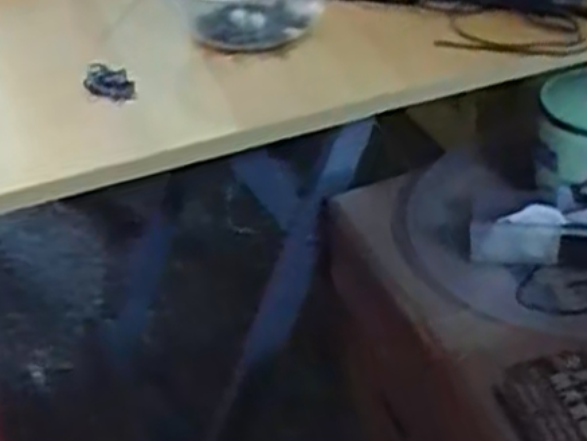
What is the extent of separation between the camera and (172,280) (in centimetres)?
125.6

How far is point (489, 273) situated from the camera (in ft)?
2.123

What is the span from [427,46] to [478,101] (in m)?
0.130

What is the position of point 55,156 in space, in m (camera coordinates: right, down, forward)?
(-0.136, -0.036, 0.563)

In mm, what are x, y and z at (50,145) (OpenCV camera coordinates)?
(-140, -43, 567)

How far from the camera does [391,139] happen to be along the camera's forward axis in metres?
0.727

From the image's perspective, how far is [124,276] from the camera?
128.0cm

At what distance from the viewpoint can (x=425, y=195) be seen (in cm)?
74.3

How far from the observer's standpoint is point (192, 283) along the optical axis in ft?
4.061

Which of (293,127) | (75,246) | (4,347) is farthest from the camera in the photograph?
(75,246)

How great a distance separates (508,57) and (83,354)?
29.65 inches

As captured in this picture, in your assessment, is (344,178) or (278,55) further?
(344,178)

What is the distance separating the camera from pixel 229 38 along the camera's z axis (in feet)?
2.060

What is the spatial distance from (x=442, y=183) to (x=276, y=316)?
0.209 m

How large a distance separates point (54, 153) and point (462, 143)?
30.7 cm

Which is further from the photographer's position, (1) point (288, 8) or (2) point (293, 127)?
(1) point (288, 8)

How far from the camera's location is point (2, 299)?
3.920ft

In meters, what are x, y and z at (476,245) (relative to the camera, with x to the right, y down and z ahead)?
(0.118, 0.016, 0.637)

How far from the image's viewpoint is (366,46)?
59.1 centimetres

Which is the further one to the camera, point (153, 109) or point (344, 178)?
point (344, 178)

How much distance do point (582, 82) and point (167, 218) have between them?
73.6 cm

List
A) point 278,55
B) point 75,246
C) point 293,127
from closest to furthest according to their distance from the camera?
point 293,127
point 278,55
point 75,246

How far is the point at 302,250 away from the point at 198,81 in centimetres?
24.8
